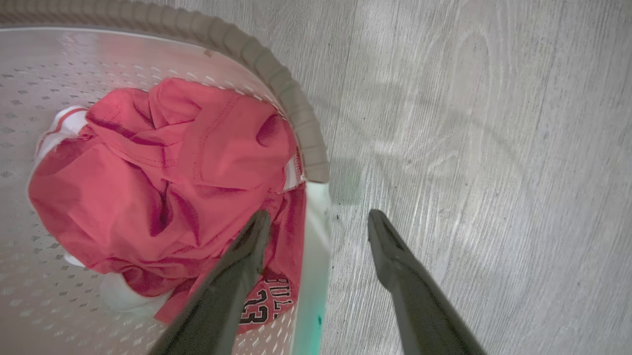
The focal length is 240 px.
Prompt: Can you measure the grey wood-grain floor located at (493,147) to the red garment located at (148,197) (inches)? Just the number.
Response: 11.8

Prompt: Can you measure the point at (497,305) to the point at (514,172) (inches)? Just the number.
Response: 5.3

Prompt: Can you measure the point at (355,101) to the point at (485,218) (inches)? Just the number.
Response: 6.6

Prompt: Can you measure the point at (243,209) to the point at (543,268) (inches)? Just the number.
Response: 11.3

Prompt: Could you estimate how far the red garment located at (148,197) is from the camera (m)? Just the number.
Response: 0.182

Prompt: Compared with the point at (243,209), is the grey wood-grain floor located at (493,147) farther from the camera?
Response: yes

